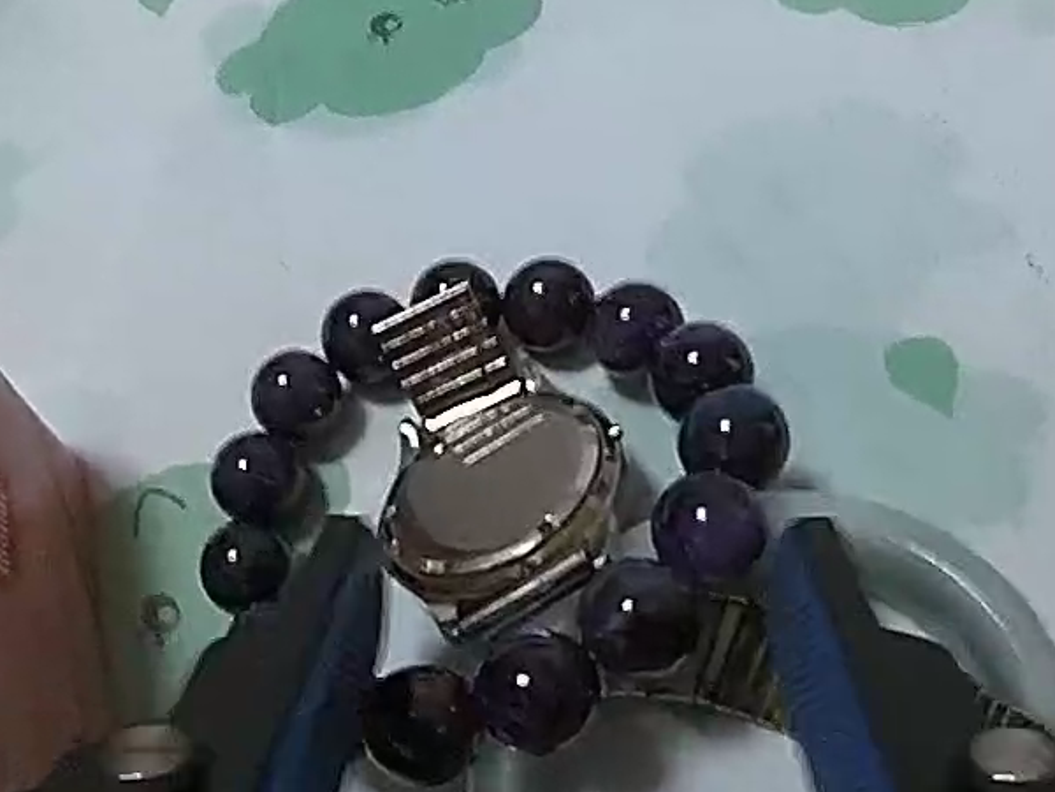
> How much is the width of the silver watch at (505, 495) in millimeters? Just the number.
28
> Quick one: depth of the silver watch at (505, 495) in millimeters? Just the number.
133
